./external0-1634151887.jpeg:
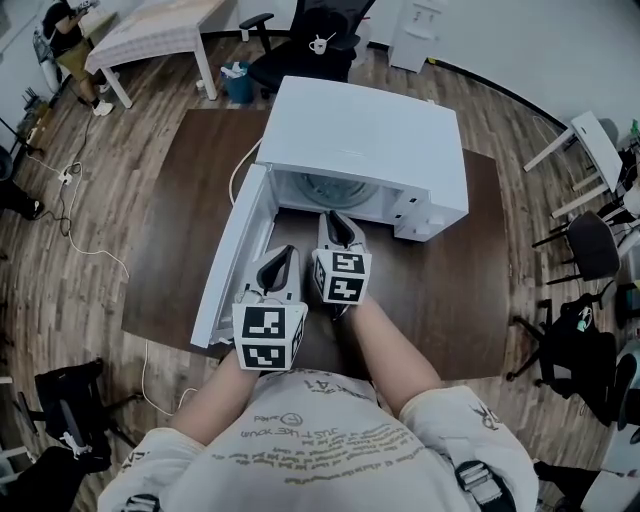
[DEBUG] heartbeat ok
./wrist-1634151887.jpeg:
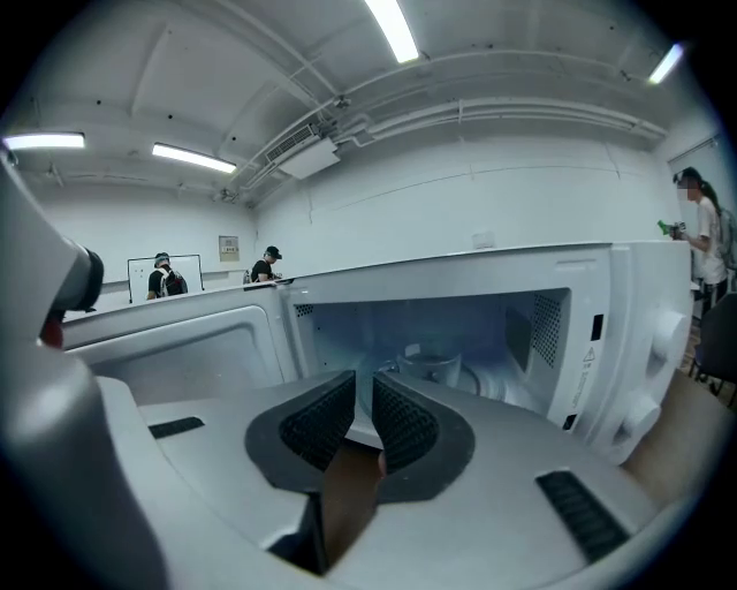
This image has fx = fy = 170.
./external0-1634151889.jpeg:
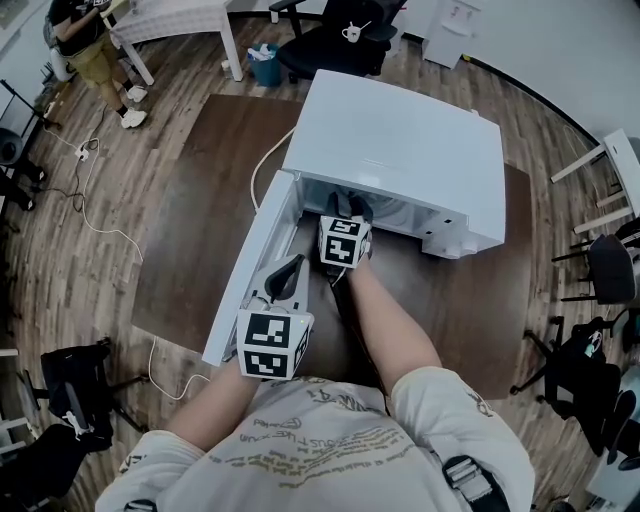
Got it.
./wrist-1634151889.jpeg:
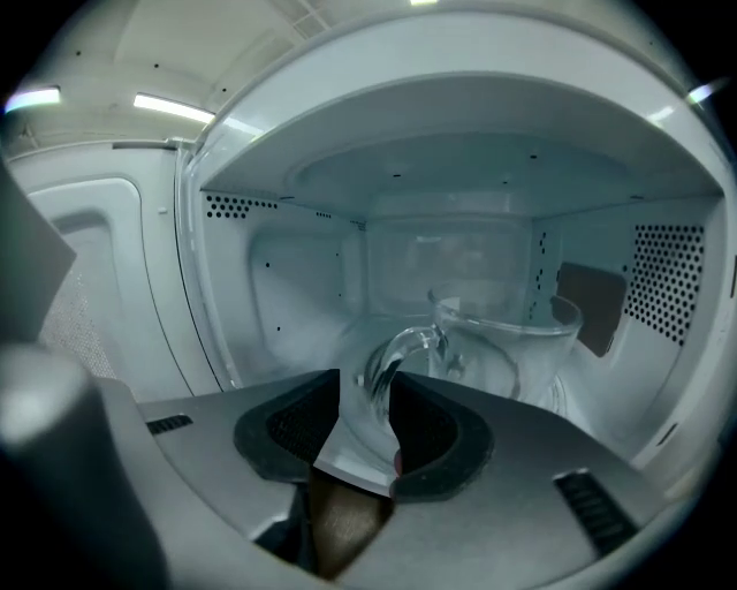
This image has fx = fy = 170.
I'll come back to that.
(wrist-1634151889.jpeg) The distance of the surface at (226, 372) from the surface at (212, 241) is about 9 cm.
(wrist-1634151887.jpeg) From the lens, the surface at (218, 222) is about 280 cm away.
